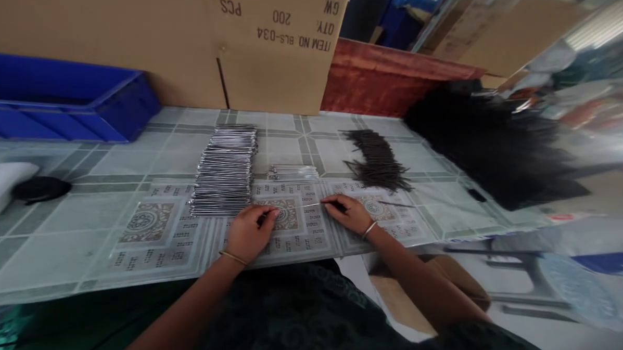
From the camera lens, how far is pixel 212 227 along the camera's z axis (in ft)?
1.060

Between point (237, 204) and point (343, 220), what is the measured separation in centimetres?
22.9

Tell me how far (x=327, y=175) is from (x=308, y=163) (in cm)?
7.8

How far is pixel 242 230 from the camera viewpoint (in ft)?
0.866

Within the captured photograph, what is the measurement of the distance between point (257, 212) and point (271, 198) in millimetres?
86

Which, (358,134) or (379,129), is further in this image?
(379,129)

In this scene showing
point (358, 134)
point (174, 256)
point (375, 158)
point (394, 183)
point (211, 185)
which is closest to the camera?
point (174, 256)

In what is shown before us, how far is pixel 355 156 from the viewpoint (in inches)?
22.55

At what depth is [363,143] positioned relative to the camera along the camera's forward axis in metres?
0.591

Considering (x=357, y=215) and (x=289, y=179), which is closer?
(x=357, y=215)

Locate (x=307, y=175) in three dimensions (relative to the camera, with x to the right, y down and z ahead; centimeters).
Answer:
(-1.0, 0.3, 45.9)

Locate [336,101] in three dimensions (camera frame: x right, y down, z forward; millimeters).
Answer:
(104, -404, 693)

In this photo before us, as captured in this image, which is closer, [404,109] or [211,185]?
[211,185]

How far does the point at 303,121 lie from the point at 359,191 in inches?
17.09

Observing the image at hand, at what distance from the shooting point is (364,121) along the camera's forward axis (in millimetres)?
762

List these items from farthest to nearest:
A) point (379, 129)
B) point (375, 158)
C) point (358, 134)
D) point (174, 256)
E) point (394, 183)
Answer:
point (379, 129) > point (358, 134) > point (375, 158) > point (394, 183) > point (174, 256)

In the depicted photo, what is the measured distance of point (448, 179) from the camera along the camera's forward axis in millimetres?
595

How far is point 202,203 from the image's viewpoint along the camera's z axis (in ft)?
1.119

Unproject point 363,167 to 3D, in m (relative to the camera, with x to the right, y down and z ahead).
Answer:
(0.164, -0.029, 0.528)

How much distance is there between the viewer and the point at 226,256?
242 millimetres

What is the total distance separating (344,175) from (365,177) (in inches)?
2.60

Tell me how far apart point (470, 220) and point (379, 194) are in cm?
28.8

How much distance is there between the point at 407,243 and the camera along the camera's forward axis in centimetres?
38.7
